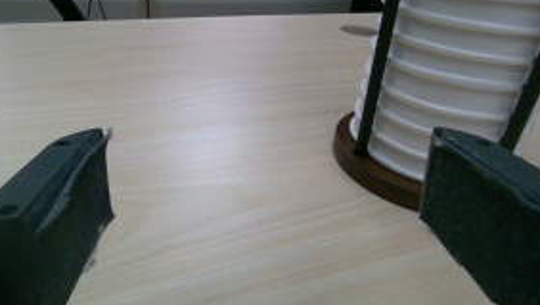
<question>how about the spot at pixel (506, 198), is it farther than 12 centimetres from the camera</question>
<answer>No.</answer>
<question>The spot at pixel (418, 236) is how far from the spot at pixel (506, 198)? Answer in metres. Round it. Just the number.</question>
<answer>0.13</answer>
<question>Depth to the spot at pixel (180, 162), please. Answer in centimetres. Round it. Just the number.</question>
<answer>23</answer>
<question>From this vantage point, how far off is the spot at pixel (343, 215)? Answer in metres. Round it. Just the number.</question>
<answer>0.21</answer>
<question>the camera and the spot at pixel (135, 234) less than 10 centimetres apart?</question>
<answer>No.</answer>
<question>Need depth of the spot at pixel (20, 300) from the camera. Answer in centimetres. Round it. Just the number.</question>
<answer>6</answer>
